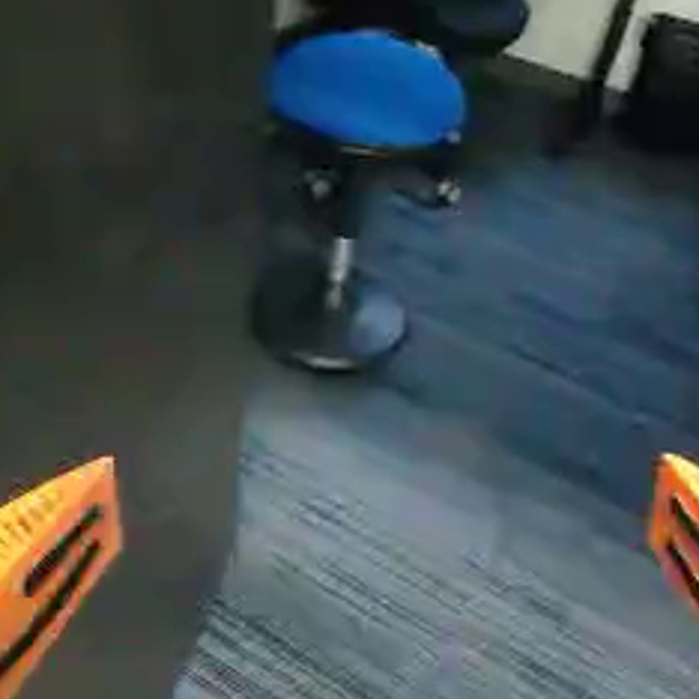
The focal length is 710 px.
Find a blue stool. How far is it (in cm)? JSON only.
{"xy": [365, 100], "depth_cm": 109.4}
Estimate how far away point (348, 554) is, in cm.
109.4
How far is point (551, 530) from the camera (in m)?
1.187
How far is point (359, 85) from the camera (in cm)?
111.2
